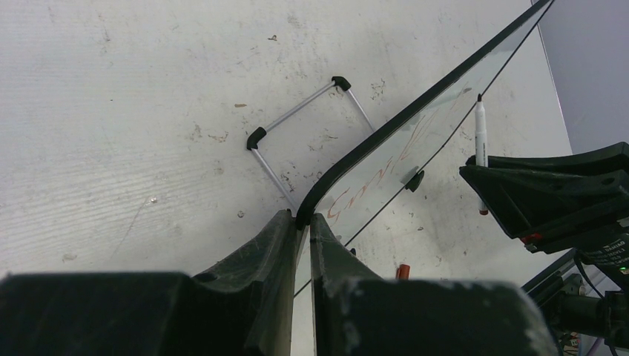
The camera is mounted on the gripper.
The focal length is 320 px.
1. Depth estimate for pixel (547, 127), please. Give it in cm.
Roughly 64.3 cm
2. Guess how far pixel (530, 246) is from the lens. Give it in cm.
Roughly 29.1 cm
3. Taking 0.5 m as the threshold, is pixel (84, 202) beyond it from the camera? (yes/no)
No
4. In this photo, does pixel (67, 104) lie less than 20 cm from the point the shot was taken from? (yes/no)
No
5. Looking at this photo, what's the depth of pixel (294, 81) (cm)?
Roughly 35.9 cm
